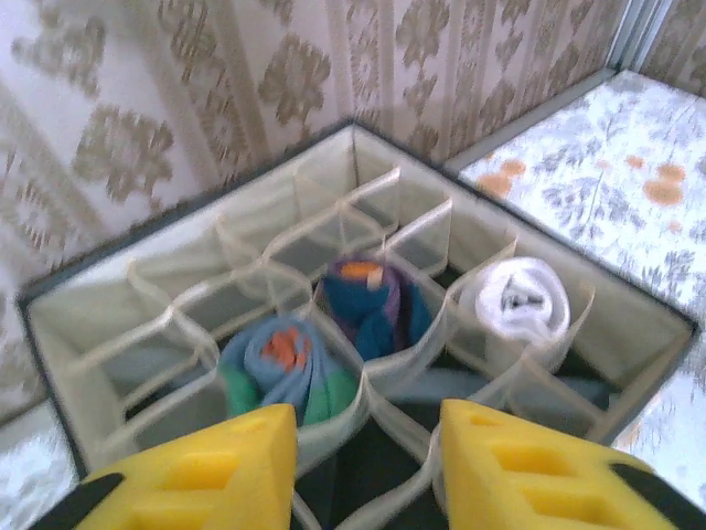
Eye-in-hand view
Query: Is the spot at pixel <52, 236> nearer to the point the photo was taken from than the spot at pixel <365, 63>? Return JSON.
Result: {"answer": true}
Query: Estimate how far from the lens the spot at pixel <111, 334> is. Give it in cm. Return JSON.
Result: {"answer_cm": 33.7}
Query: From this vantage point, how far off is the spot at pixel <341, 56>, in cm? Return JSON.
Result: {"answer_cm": 36.0}
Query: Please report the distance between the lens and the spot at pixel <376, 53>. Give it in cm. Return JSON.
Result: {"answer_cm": 38.2}
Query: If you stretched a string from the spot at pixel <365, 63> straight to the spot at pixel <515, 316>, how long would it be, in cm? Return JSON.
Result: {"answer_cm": 25.4}
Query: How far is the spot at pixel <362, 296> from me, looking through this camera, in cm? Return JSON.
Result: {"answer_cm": 29.1}
